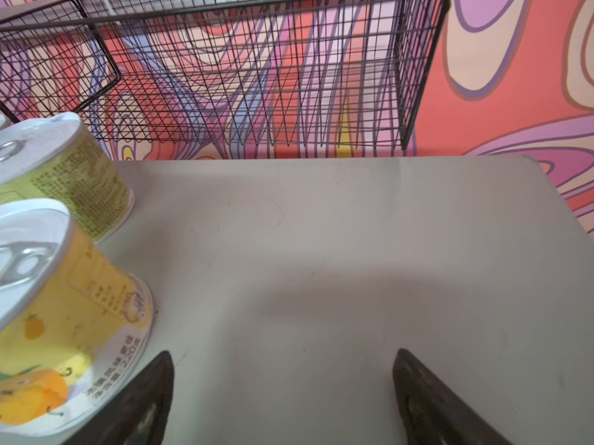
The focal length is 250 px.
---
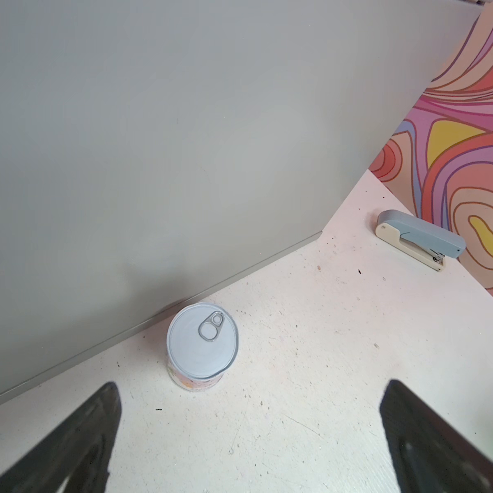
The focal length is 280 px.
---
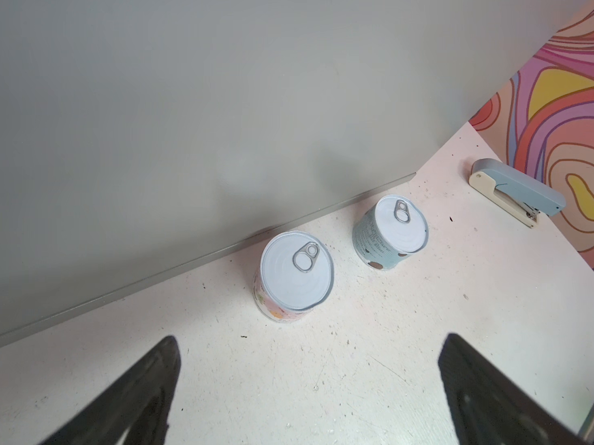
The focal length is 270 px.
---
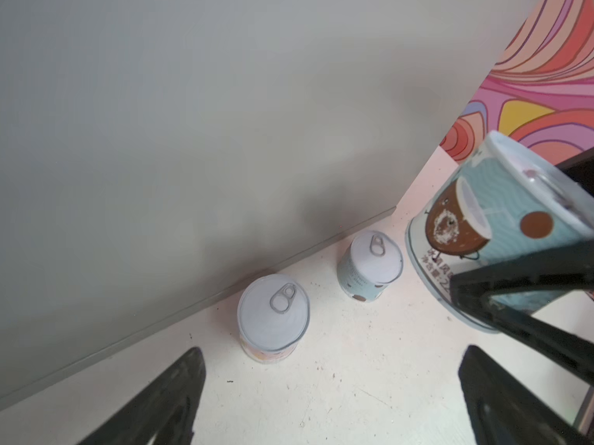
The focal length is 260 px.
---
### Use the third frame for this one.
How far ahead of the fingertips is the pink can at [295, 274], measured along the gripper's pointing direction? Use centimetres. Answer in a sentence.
Looking down the gripper's axis, the fingertips are behind the pink can at [295, 274] by 14.1 centimeters.

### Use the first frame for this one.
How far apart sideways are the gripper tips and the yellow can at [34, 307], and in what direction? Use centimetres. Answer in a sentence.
The TCP must translate sideways to align with the yellow can at [34, 307], by 7.6 centimeters left.

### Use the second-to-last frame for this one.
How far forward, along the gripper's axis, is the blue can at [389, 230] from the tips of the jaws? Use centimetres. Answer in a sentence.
The remaining forward travel before the fingers are even with the blue can at [389, 230] is 20.8 centimeters.

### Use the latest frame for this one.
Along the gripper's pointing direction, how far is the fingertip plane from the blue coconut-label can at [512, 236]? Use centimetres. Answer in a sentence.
Along the gripper's pointing direction, the blue coconut-label can at [512, 236] lies ahead of the fingertips by 2.7 centimeters.

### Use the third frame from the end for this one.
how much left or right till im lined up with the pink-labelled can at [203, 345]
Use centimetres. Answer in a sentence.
To line the gripper up with the pink-labelled can at [203, 345], it needs to move 4.6 centimeters left.

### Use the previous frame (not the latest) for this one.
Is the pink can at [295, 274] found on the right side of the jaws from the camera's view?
No

